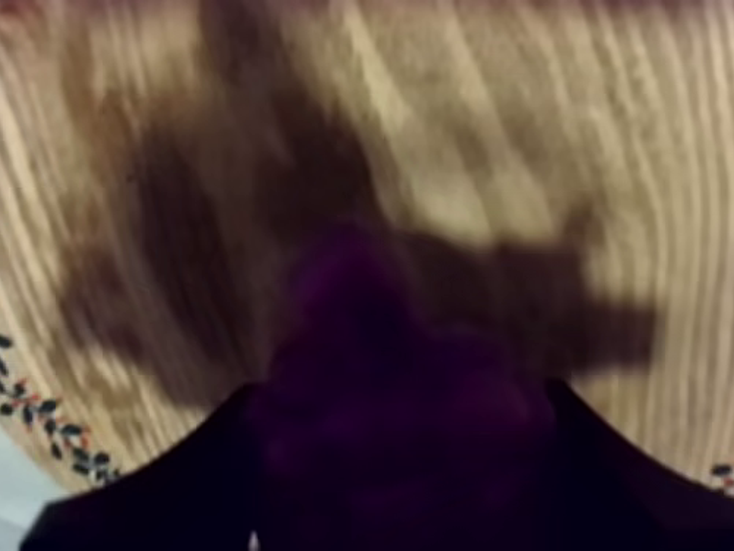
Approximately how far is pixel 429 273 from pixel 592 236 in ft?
0.126

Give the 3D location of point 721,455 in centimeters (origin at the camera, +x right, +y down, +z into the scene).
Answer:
(10.4, 5.4, 14.0)

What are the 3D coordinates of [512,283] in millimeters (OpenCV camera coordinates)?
(34, 2, 130)

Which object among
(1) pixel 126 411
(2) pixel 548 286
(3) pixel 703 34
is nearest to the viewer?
(3) pixel 703 34

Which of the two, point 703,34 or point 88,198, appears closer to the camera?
point 703,34

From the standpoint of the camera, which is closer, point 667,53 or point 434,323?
point 667,53

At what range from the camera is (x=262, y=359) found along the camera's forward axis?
0.479 ft

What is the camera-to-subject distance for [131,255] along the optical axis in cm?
13.7

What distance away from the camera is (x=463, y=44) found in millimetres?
108

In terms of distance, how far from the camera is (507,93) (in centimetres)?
11.2

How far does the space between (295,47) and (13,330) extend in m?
0.119

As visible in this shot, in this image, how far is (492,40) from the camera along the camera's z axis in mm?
107

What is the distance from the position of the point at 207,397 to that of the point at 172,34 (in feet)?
0.313

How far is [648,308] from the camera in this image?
0.128 m

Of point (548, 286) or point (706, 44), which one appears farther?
point (548, 286)

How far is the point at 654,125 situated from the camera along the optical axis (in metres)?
0.109

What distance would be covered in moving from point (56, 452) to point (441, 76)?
6.61 inches

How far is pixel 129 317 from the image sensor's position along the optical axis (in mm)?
145

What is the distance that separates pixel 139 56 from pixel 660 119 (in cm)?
11.7

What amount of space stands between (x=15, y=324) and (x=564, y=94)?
16.2 centimetres

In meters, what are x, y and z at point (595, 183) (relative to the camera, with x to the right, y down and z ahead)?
(0.050, -0.020, 0.117)

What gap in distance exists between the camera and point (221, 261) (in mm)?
135

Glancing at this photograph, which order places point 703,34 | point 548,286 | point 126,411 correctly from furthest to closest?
point 126,411 > point 548,286 > point 703,34
